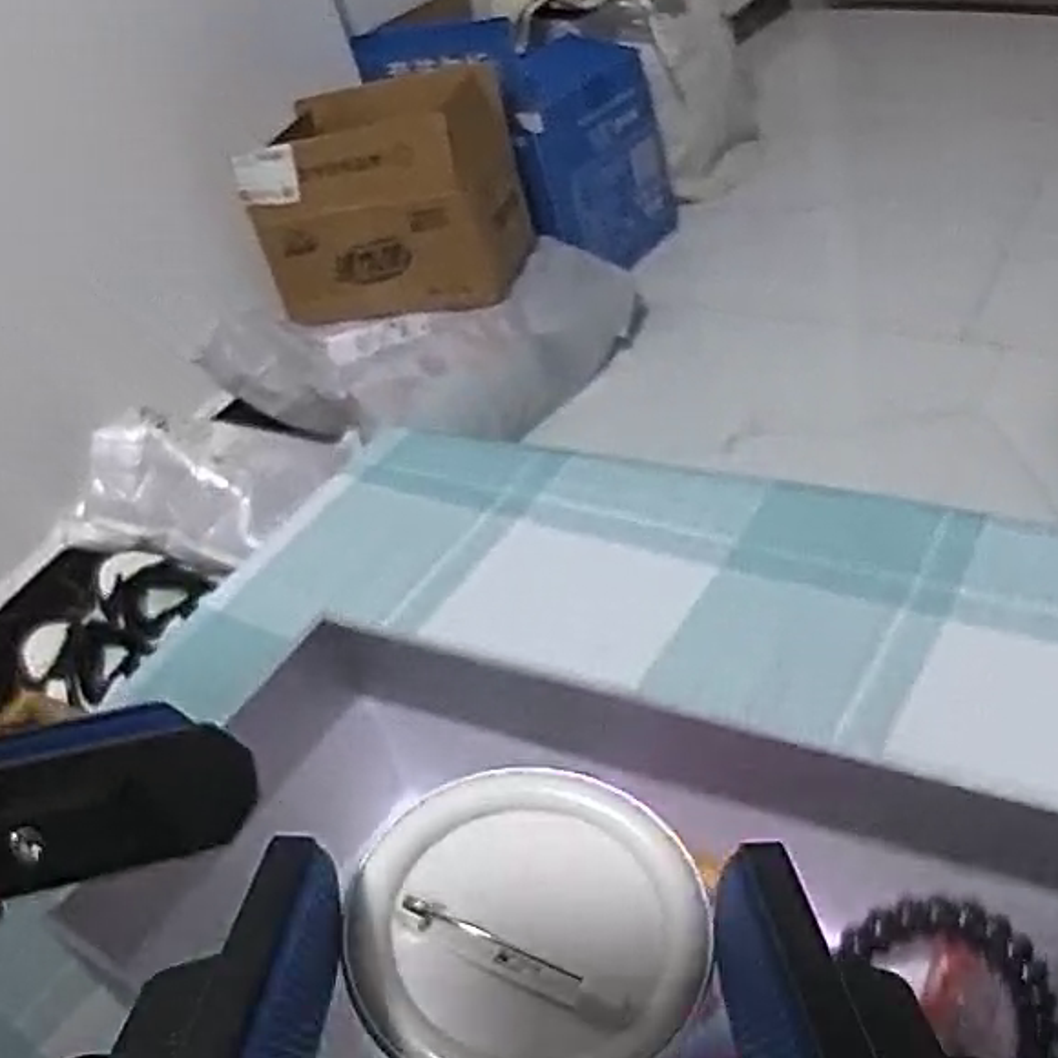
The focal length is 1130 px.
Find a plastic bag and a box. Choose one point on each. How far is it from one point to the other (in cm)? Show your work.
Plastic bag: pixel (500, 371), depth ~ 114.0 cm
Box: pixel (389, 205), depth ~ 111.6 cm
Offset across the image ~ 20.9 cm
Depth offset = 114.0 - 111.6 = 2.4 cm
Total distance = sqrt(offset across the image**2 + depth offset**2) = sqrt(20.9**2 + 2.4**2) = 21.0 cm
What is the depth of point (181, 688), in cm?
34.5
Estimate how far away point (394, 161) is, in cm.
108.8
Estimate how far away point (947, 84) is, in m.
1.74
